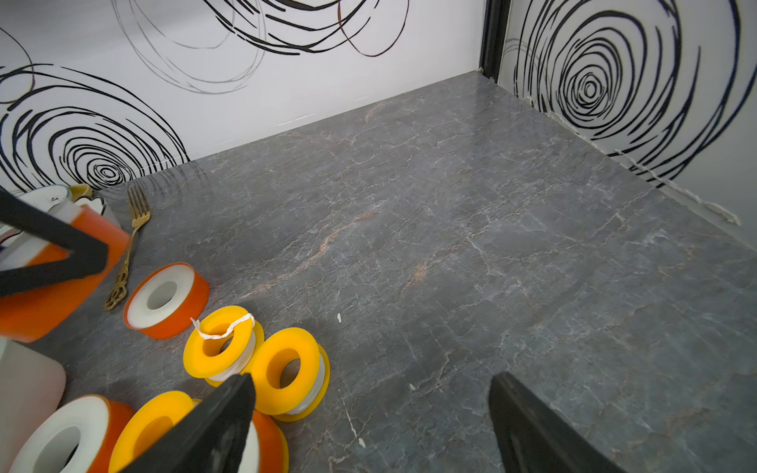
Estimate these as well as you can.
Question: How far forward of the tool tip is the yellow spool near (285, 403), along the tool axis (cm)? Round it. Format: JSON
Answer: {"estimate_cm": 5}

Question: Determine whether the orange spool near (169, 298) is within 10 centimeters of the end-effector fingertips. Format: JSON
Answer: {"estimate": false}

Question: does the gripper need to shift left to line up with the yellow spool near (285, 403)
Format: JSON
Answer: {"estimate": true}

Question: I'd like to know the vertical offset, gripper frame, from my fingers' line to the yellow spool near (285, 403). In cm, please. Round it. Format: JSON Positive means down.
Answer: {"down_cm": 9}

